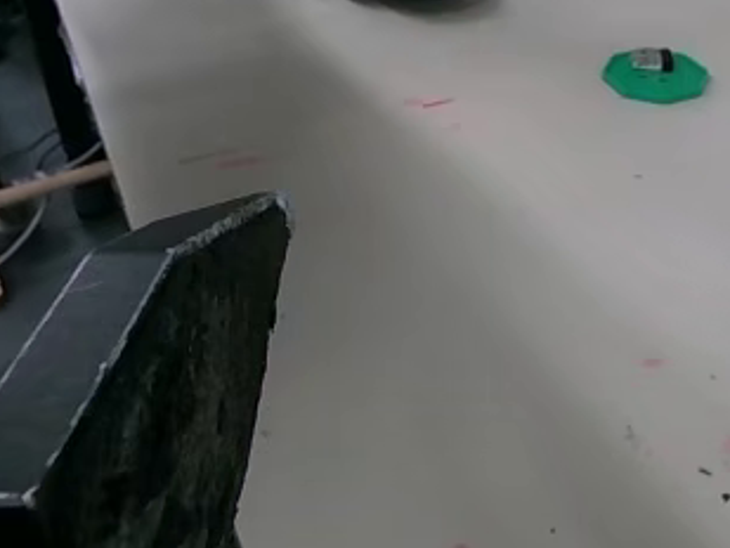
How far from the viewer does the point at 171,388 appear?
0.07 meters

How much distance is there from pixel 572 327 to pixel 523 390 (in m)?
0.03

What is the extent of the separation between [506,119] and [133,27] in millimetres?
202

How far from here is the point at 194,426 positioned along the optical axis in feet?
0.26

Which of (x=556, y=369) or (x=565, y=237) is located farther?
(x=565, y=237)

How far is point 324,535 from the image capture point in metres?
0.23

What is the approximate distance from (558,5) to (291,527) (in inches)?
12.69

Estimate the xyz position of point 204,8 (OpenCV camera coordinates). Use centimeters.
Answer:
(-8.2, -13.7, 48.1)

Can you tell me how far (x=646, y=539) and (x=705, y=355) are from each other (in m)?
0.07

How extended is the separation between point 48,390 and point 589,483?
0.19 m

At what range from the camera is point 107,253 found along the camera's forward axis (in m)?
0.08

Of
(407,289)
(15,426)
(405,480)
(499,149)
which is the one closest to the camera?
(15,426)

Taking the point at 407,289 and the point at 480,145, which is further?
the point at 480,145

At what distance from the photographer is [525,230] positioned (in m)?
0.32

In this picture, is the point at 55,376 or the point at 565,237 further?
the point at 565,237

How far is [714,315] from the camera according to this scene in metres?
0.28

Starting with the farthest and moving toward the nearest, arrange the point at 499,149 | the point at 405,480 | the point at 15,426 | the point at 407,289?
the point at 499,149
the point at 407,289
the point at 405,480
the point at 15,426

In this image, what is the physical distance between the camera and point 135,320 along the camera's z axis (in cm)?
7.0

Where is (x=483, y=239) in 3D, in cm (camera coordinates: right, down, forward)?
(4.0, -1.2, 31.4)

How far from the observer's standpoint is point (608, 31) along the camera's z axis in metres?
0.43

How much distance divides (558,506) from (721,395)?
0.06m

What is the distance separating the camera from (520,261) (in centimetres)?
30.3

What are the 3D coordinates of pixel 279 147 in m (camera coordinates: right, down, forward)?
(-0.033, -0.051, 0.373)
